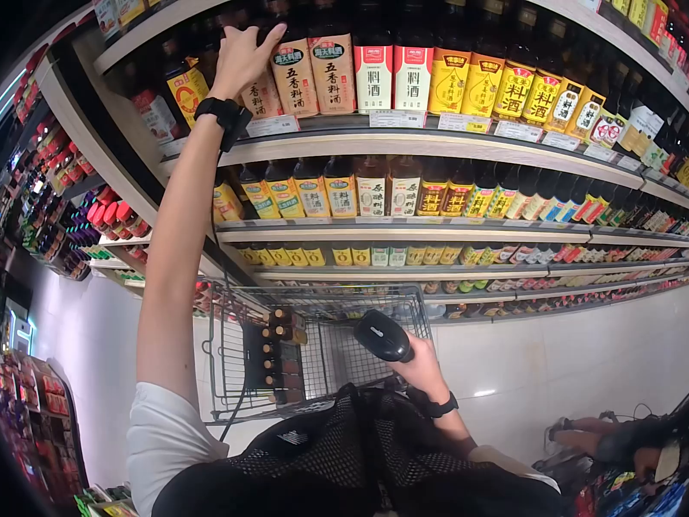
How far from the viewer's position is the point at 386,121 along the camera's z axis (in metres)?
0.40

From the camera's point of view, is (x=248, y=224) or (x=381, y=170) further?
(x=248, y=224)

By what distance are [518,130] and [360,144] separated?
0.955ft

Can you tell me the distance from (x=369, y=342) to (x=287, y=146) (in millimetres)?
372

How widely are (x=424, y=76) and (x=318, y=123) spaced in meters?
0.20

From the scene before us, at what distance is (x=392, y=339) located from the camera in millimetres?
411

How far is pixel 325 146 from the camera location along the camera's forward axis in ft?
1.43

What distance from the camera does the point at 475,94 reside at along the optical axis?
13.15 inches

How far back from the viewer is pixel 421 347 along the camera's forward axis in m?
0.42

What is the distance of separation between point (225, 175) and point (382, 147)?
40.6 cm

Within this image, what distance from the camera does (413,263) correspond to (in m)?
0.90

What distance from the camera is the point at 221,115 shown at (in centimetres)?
26.3

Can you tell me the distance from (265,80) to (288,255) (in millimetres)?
625

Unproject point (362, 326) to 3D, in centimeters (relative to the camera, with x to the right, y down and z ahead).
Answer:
(2.9, 11.5, 43.8)

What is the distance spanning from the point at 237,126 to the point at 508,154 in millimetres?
448

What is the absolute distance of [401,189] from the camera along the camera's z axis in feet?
1.84

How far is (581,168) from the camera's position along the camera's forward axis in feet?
1.16

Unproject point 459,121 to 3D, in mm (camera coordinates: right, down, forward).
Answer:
(192, -233, 376)

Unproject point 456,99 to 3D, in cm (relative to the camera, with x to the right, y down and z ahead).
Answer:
(17.9, -26.1, 35.0)
